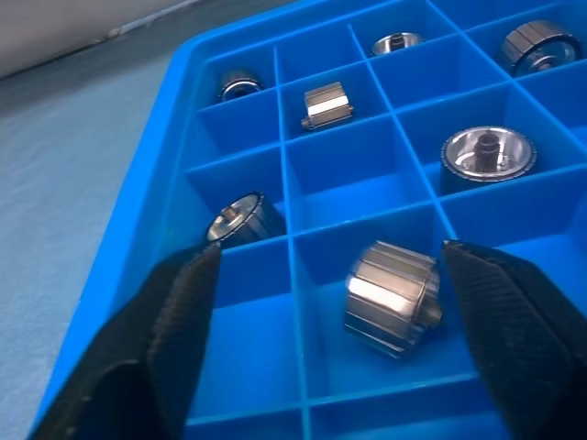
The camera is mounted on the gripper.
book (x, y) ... Book not visible.
point-to-point distance the faceted metal roller at (393, 296)–pixel (378, 291) (centimetres) ... 0.5
pixel (305, 93) → pixel (67, 93) length (centimetres) ... 38.8
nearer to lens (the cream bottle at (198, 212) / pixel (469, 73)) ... Not visible.
